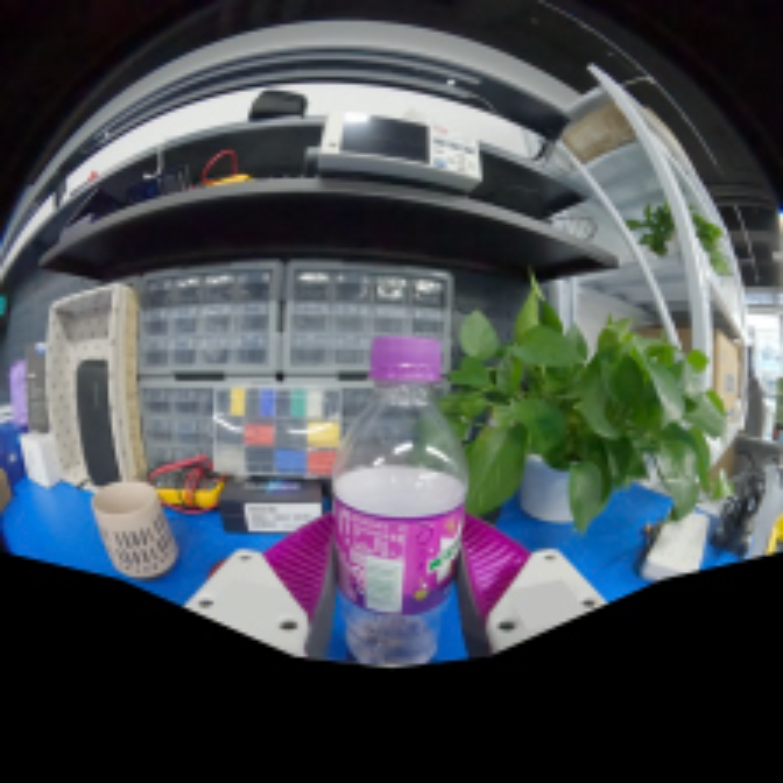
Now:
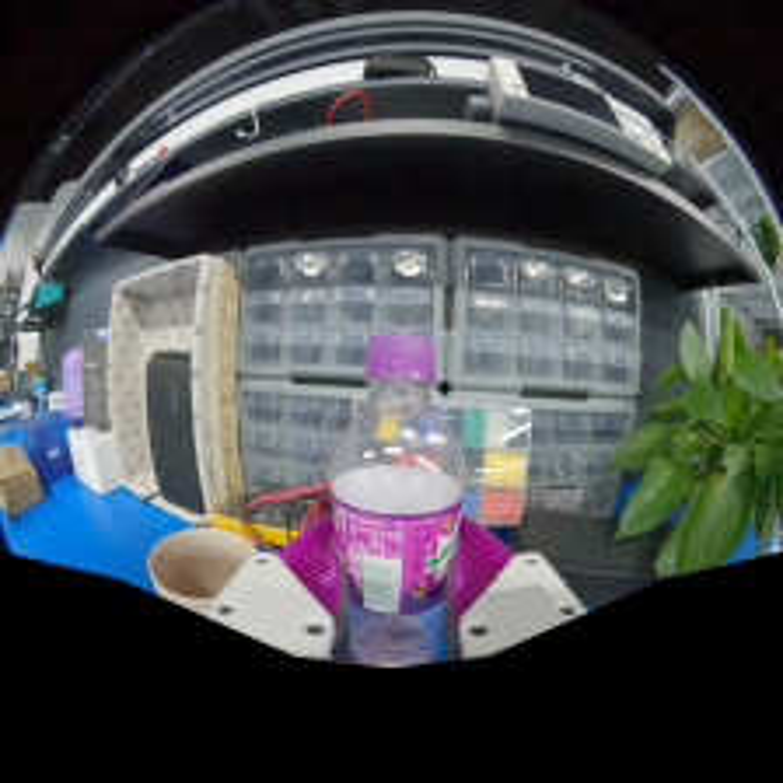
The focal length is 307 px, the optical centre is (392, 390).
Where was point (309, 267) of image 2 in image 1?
[186, 289]
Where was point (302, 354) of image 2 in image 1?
[181, 357]
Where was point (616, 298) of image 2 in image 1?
[426, 297]
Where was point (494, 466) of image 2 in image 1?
[315, 433]
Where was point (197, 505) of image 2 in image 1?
[115, 477]
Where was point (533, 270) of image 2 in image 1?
[349, 282]
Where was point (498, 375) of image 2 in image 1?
[319, 365]
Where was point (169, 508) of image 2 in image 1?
[96, 490]
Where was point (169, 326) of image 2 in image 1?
[89, 339]
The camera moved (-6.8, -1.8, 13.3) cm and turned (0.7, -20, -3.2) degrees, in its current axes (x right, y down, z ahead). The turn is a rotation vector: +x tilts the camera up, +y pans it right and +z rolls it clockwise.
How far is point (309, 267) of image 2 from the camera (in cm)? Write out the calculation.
In image 1: (186, 289)
Lens distortion: too large to triangulate
Estimated depth ≈ 35.6 cm
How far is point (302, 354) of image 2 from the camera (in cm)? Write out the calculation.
In image 1: (181, 357)
Lens distortion: too large to triangulate
Estimated depth ≈ 37.1 cm
